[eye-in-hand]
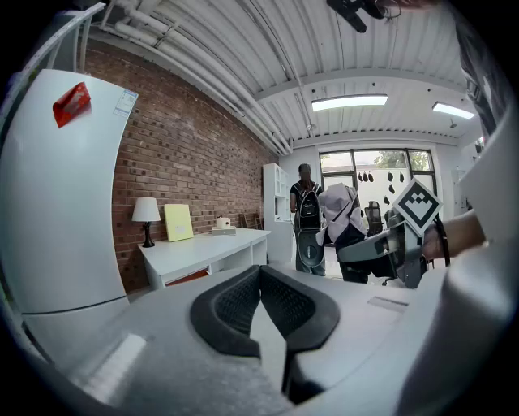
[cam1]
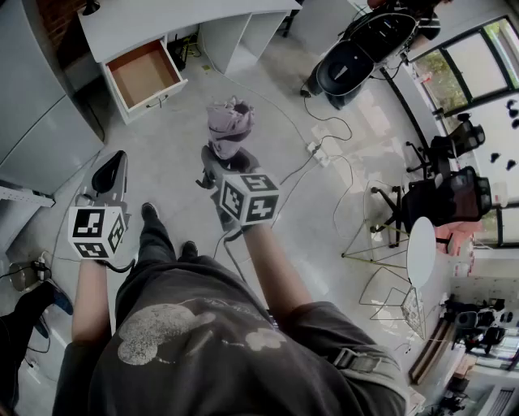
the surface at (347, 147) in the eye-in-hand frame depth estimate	9ft
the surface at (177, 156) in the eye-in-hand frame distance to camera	3ft
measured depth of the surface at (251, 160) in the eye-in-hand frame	7ft
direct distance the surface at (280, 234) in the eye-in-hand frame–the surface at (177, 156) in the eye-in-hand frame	7ft
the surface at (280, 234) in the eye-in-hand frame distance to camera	8ft
